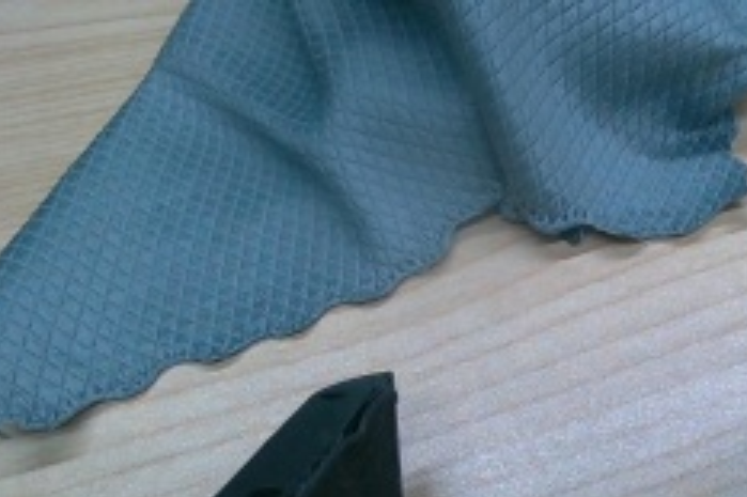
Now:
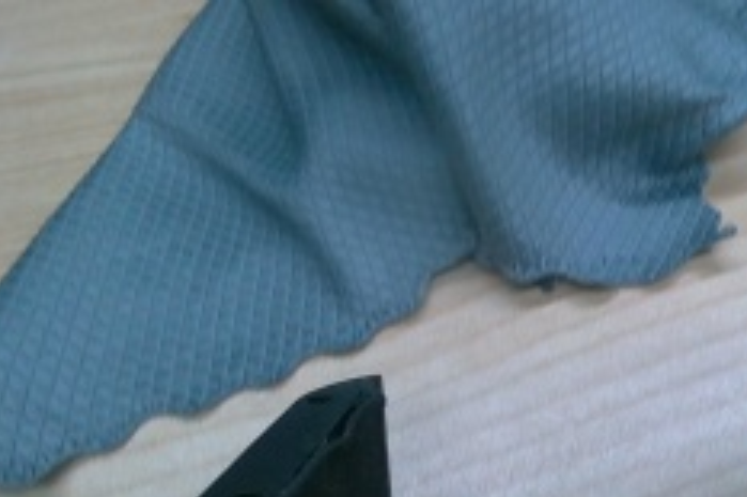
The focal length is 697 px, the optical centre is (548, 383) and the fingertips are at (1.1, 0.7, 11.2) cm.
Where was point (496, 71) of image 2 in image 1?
[525, 15]
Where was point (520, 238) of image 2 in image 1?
[548, 188]
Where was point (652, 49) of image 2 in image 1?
out of view
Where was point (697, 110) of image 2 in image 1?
[728, 60]
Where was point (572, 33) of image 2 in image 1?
out of view
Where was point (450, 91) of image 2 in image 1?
[478, 34]
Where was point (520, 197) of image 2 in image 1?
[548, 146]
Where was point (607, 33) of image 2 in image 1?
out of view
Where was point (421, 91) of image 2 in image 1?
[448, 36]
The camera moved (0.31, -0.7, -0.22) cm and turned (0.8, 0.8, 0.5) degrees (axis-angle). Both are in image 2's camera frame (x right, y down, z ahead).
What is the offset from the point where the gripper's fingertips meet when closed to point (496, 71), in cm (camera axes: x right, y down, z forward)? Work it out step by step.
In image 1: (525, 15)
Lens distortion: small
Corrected for the turn = (525, 15) rotated by (-0.8, -0.8, -0.5) degrees = (512, 27)
Parallax in y = 27 − 71 = -44 px
Pixels from centre = 27 − 383 = -356 px
Depth = (focal length × move down − pixels from centre × move ahead) ÷ parallax = (697 × (-0.7) − (-356) × (-0.22)) ÷ (-44) = (-487.9 − 78.32) ÷ (-44) = -566.22 ÷ (-44) = 12.9 cm
Right of the camera = (x − centre x) × depth ÷ focal length = (496 − 548) × 12.9 ÷ 697 = -1.0 cm
Down from the camera = (y − centre y) × depth ÷ focal length = (71 − 383) × 12.9 ÷ 697 = -5.8 cm
From the fingertips = (right, down, depth) − fingertips = (-1.0, -5.8, 12.9) − (1.1, 0.7, 11.2) = (-2.1, -6.5, 1.7) cm
Between the fingers? no
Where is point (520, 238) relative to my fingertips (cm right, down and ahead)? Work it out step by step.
In image 1: (548, 188)
Lens distortion: small
Corrected for the turn = (548, 188) rotated by (-0.8, -0.8, -0.5) degrees = (537, 198)
Parallax in y = 198 − 238 = -40 px
Pixels from centre = 198 − 383 = -185 px
Depth = (focal length × move down − pixels from centre × move ahead) ÷ parallax = (697 × (-0.7) − (-185) × (-0.22)) ÷ (-40) = (-487.9 − 40.7) ÷ (-40) = -528.6 ÷ (-40) = 13.2 cm
Right of the camera = (x − centre x) × depth ÷ focal length = (520 − 548) × 13.2 ÷ 697 = -0.5 cm
Down from the camera = (y − centre y) × depth ÷ focal length = (238 − 383) × 13.2 ÷ 697 = -2.7 cm
From the fingertips = (right, down, depth) − fingertips = (-0.5, -2.7, 13.2) − (1.1, 0.7, 11.2) = (-1.6, -3.4, 2.0) cm
Between the fingers? no
